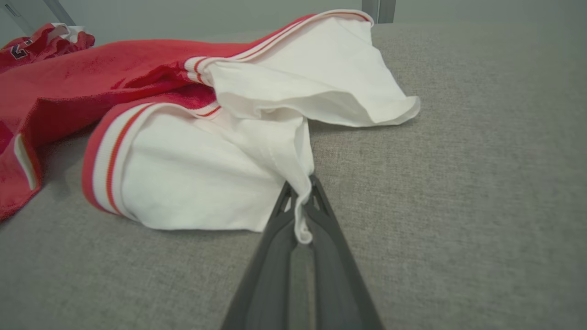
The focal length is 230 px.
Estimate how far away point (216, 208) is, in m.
0.11
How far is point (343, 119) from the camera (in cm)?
13.7
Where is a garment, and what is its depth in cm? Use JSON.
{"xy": [194, 155], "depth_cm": 10.9}
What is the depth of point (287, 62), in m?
0.17
